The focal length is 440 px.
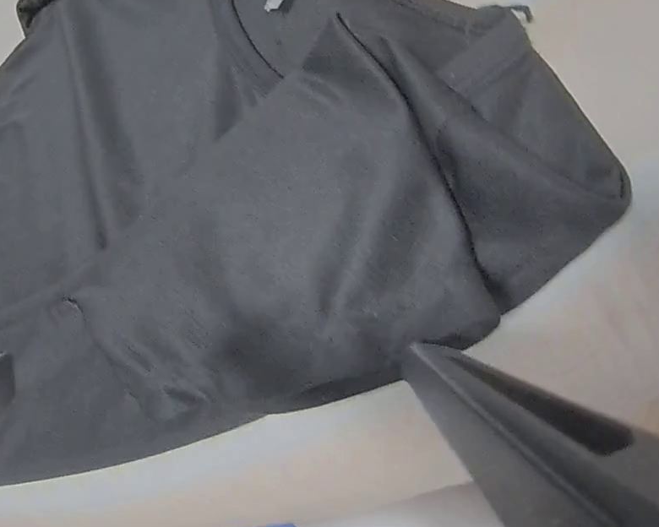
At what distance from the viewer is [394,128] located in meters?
0.131

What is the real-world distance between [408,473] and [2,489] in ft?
0.700

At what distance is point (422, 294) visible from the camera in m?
0.127

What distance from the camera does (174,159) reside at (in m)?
0.184

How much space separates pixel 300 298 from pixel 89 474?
5.15 inches

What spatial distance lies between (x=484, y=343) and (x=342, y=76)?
0.095 meters

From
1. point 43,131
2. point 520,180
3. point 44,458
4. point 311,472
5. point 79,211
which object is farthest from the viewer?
point 43,131

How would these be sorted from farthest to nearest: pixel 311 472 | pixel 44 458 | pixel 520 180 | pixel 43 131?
pixel 43 131 → pixel 44 458 → pixel 311 472 → pixel 520 180

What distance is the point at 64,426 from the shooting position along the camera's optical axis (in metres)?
0.174

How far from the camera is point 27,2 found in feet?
0.856

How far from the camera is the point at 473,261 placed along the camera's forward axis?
0.408 ft

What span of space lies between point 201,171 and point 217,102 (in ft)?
0.134

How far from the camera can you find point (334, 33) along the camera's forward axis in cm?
14.1

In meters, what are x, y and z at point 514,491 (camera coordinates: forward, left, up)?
(0.075, -0.033, -0.039)

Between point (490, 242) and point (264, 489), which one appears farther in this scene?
point (264, 489)

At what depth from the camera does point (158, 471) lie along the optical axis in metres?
0.159

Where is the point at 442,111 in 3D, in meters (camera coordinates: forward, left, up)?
(0.125, -0.034, 0.042)

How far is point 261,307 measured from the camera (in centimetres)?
14.2

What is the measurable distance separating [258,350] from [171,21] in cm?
18.3

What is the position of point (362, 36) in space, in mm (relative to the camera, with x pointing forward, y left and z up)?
(148, -15, 80)

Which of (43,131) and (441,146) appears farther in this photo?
(43,131)

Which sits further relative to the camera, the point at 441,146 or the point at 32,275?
the point at 32,275

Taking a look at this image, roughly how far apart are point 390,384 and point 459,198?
56mm
